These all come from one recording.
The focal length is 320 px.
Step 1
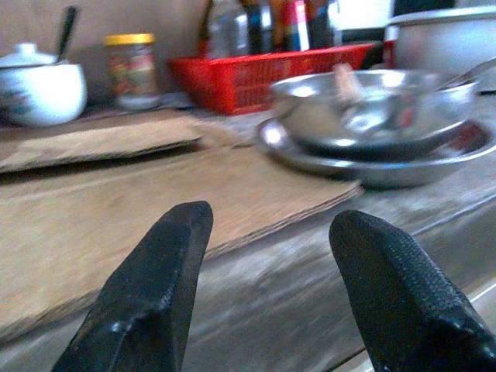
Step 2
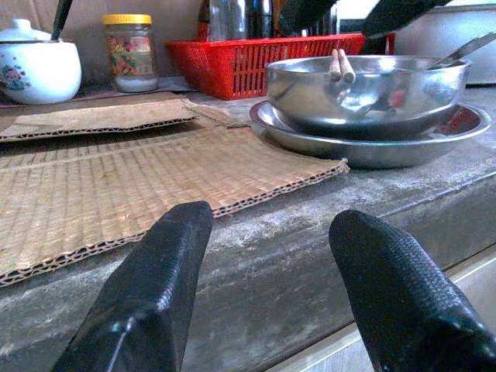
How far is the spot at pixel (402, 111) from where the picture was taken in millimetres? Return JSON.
{"estimate_mm": 189}
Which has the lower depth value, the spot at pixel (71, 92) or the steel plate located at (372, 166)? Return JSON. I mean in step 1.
{"estimate": "steel plate located at (372, 166)"}
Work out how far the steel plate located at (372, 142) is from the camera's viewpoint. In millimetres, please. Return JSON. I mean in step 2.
{"estimate_mm": 187}
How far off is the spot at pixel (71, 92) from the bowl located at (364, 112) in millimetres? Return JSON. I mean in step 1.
{"estimate_mm": 433}
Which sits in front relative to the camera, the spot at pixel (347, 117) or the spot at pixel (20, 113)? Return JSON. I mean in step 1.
{"estimate": "spot at pixel (347, 117)"}
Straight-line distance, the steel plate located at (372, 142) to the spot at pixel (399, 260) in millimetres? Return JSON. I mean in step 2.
{"estimate_mm": 133}
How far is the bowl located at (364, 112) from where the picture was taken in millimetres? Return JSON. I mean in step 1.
{"estimate_mm": 181}
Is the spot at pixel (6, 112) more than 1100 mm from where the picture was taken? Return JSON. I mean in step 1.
{"estimate": false}
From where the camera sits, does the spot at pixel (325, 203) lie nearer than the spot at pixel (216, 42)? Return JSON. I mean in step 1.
{"estimate": true}
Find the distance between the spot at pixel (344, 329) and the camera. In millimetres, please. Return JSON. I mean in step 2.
{"estimate_mm": 199}
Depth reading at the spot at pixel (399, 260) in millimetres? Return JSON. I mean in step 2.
{"estimate_mm": 68}
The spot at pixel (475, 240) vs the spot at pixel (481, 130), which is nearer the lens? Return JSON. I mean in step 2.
{"estimate": "spot at pixel (481, 130)"}
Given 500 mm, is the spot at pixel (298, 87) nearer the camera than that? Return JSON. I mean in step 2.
{"estimate": true}
